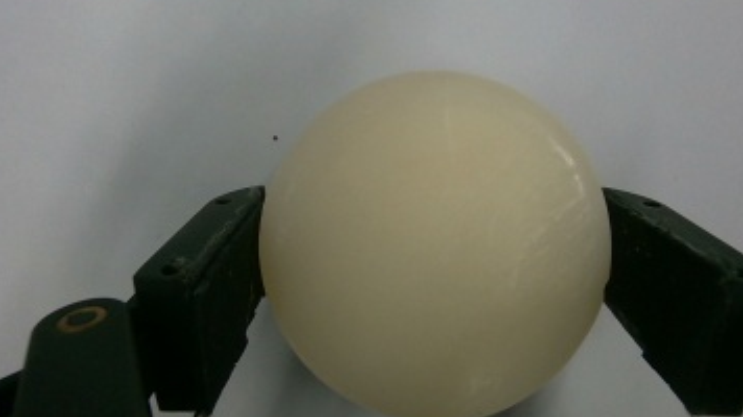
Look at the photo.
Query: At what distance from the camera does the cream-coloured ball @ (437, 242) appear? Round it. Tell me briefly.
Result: The distance from the camera to the cream-coloured ball @ (437, 242) is 7 cm.
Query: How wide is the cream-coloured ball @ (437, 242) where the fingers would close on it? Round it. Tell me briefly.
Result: Width-wise, the cream-coloured ball @ (437, 242) comes in at 6 cm.
